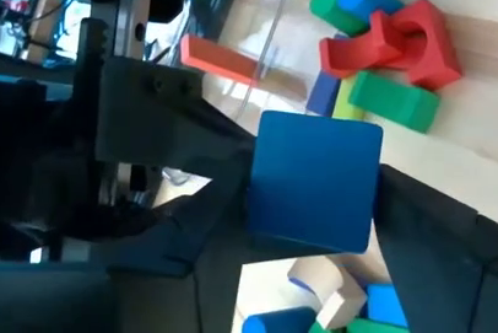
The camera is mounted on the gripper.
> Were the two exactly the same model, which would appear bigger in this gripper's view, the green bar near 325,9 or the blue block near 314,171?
the blue block
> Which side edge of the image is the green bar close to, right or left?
right
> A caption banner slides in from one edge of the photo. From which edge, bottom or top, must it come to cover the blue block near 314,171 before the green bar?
bottom
